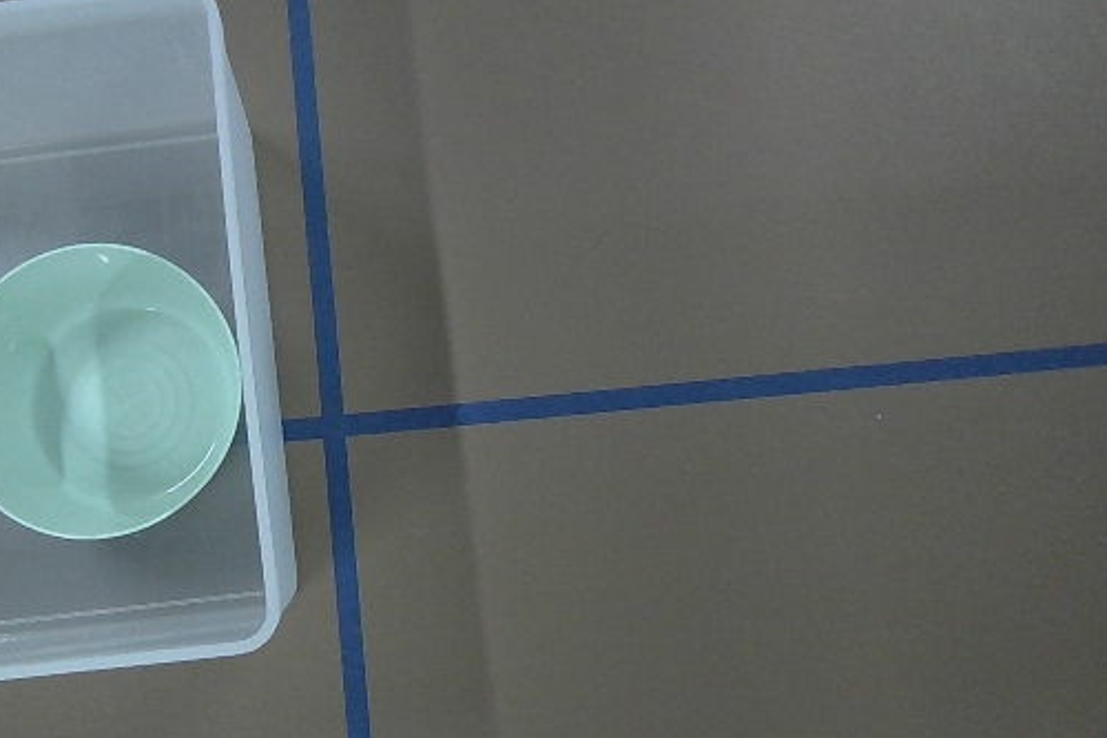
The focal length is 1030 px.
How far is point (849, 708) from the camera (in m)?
0.446
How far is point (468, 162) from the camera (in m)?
0.469
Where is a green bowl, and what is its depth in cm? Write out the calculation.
Position in the image: (96, 366)
Edge pixels: (94, 244), (94, 537)
Size in the image = 537 - 244 = 293 px
Physical size ≈ 12.1 cm
Depth = focal length × physical size / size in the image = 1030 × 12.1 / 293 = 42.5 cm
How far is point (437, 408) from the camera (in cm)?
45.9
